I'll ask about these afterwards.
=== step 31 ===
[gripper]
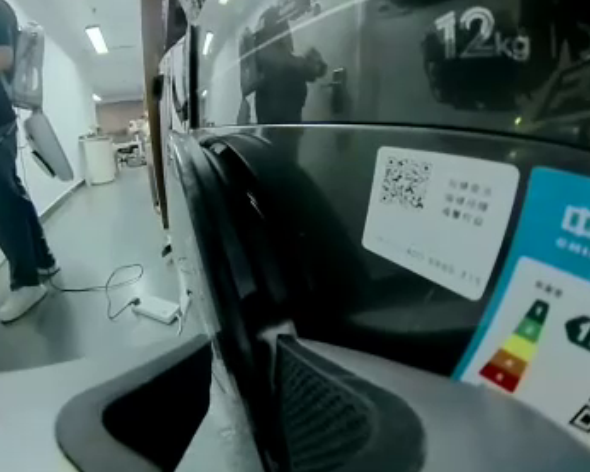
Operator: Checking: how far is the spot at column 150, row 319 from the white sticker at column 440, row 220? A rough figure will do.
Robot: 1.15 m
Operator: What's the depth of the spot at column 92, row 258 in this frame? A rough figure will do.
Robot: 1.34 m
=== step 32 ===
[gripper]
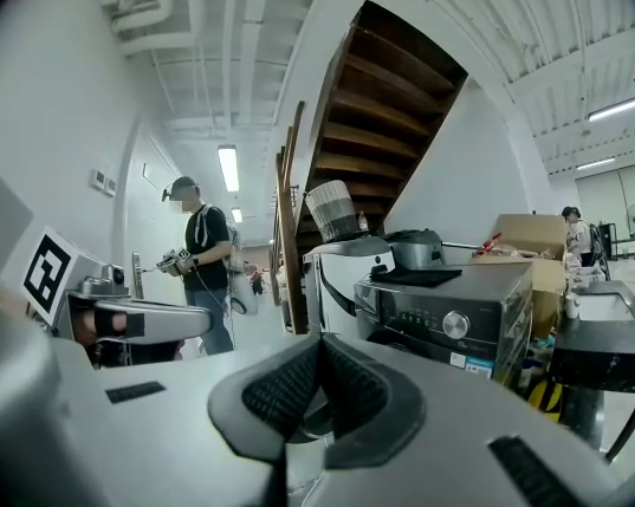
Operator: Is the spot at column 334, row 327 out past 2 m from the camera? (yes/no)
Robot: no
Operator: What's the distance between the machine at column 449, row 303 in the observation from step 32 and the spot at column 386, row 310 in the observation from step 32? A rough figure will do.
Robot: 0.25 m
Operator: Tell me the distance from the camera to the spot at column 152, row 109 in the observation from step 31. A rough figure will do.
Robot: 1.43 m
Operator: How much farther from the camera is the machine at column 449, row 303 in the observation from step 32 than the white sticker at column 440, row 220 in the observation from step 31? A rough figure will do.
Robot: 0.30 m
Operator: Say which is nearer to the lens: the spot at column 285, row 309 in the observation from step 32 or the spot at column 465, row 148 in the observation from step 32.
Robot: the spot at column 465, row 148 in the observation from step 32
